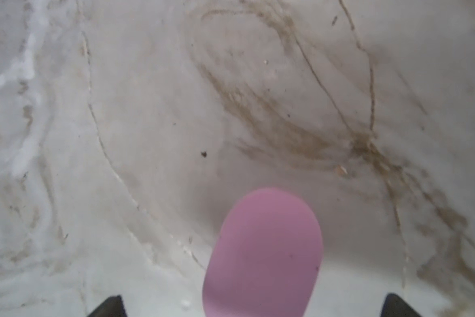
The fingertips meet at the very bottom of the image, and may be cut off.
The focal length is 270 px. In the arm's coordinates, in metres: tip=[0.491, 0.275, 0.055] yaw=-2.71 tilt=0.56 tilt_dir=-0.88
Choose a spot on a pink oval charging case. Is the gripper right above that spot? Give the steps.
Pink oval charging case: at (264, 272)
Where the gripper would land: (254, 299)
Error right in the picture ≈ 0.004 m
Error up in the picture ≈ 0.009 m
Picture right, in the arm's axes = (cos(yaw), sin(yaw)) = (cos(-2.71), sin(-2.71)) = (-0.908, -0.418)
Picture up, in the arm's axes = (-sin(yaw), cos(yaw)) = (0.418, -0.908)
Move = error right · picture right + error up · picture up = 0.004 · (-0.908, -0.418) + 0.009 · (0.418, -0.908) = (0.000, -0.010) m
Goal = tip + move = (0.491, 0.275) + (0.000, -0.010) = (0.491, 0.265) m
Distance to move = √(0.000² + (-0.010)²) = 0.010 m
Lined up (within 0.02 m)? 0.010 < 0.02, so yes
